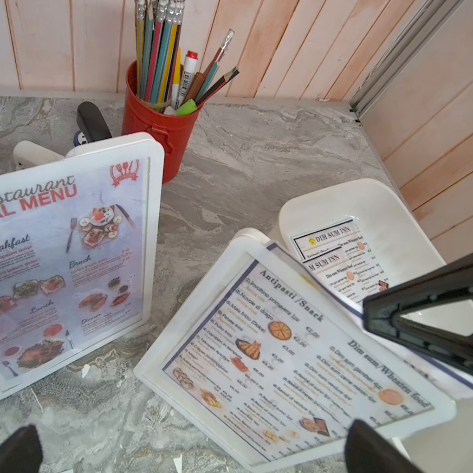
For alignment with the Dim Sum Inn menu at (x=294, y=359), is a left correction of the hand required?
no

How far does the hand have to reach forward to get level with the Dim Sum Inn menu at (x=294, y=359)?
approximately 0.100 metres

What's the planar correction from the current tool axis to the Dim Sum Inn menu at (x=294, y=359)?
0.071 metres to the right, then 0.067 metres down

